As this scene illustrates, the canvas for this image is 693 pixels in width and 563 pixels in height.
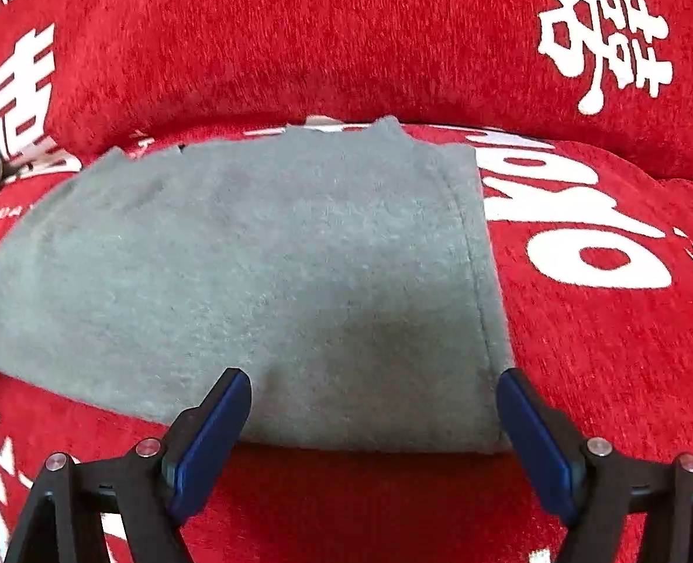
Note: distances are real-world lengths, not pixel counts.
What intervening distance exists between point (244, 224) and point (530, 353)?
0.174 meters

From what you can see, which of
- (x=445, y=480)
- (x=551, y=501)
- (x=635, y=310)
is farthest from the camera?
(x=635, y=310)

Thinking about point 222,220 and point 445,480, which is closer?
point 445,480

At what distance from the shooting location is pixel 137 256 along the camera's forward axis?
0.653ft

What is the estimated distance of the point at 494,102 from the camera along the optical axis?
1.015 feet

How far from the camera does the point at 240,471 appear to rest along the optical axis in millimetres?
126

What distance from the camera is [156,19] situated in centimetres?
28.0

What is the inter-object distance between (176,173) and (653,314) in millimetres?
377

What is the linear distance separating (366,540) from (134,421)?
0.117m

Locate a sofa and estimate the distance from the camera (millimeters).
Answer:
(322, 25), 276 millimeters

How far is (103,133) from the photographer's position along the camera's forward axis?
38.6cm

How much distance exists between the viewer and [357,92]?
0.326m

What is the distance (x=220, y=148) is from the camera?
312mm

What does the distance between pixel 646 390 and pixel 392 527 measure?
0.462 feet

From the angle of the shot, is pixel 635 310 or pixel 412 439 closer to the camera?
pixel 412 439

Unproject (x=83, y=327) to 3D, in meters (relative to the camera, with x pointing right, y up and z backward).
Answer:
(-0.153, -0.027, -0.166)

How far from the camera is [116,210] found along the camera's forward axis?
24.8 centimetres

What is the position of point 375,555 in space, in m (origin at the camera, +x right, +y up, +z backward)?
(0.008, -0.099, -0.102)
